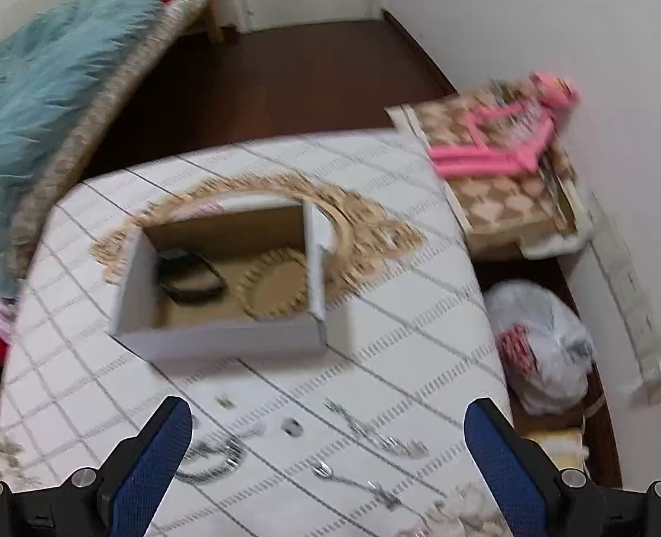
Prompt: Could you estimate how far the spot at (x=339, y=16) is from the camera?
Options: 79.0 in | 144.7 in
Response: 79.0 in

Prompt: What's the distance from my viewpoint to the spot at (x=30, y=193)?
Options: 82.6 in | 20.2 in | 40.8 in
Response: 20.2 in

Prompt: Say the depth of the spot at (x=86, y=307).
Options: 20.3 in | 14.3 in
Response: 14.3 in

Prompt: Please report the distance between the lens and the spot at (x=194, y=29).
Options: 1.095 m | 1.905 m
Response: 1.905 m

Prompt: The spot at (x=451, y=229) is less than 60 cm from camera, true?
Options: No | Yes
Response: Yes

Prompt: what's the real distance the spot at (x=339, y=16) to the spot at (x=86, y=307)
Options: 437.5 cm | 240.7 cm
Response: 240.7 cm

